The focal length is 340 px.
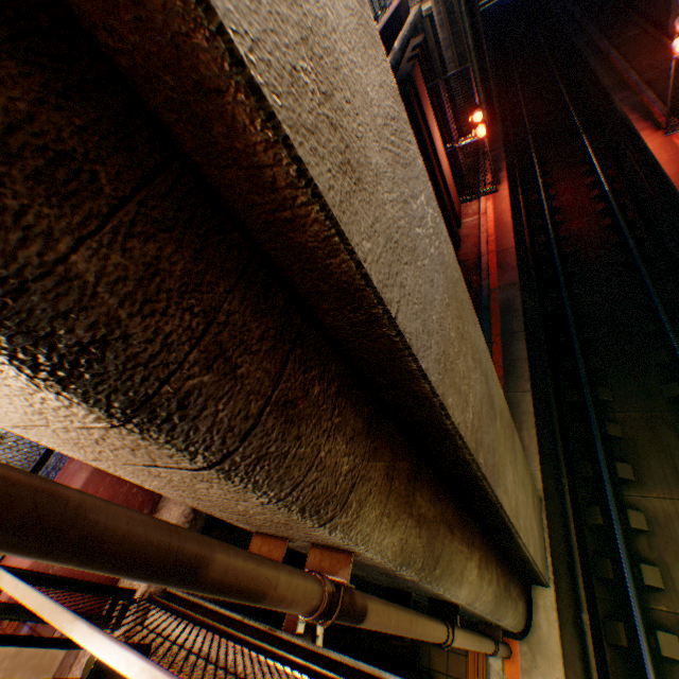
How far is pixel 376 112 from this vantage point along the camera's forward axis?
1725 mm

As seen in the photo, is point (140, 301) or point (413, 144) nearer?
point (140, 301)

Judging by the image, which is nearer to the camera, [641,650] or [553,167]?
[641,650]

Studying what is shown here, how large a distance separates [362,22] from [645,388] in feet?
34.7

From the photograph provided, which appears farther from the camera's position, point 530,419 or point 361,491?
point 530,419

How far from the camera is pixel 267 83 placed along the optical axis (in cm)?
97

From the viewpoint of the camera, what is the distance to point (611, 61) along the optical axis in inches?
669

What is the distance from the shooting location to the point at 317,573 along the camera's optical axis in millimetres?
2055

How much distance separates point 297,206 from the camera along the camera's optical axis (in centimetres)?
121

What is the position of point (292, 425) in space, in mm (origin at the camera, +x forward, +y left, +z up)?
(1461, 203, -372)

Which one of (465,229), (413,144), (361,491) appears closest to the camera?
(361,491)

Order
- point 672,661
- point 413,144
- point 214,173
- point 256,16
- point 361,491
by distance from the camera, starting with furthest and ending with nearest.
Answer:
point 672,661 → point 413,144 → point 361,491 → point 214,173 → point 256,16

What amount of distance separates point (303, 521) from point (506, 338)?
9.71 meters

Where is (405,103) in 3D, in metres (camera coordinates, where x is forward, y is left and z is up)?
(10.24, -2.00, 7.12)

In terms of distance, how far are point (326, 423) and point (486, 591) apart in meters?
3.88

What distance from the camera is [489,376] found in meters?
3.69

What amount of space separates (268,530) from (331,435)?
1263 millimetres

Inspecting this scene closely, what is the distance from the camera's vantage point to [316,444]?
1588 mm

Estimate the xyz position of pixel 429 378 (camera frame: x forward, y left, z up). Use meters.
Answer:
(1.87, -0.49, -0.21)

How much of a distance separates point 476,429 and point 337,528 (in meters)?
1.47

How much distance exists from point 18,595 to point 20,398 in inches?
62.5

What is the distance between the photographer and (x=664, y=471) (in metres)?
7.39

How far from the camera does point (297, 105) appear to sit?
1091 mm
